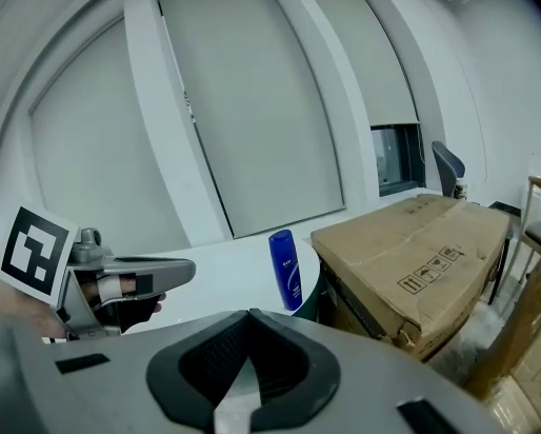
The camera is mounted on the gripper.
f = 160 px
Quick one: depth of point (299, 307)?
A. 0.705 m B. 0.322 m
B

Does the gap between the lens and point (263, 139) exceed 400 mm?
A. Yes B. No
A

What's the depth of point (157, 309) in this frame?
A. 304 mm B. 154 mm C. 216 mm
B

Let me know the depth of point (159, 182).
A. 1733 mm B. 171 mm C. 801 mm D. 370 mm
C

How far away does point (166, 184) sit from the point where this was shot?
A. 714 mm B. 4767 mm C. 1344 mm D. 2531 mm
A

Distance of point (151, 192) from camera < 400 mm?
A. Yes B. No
B

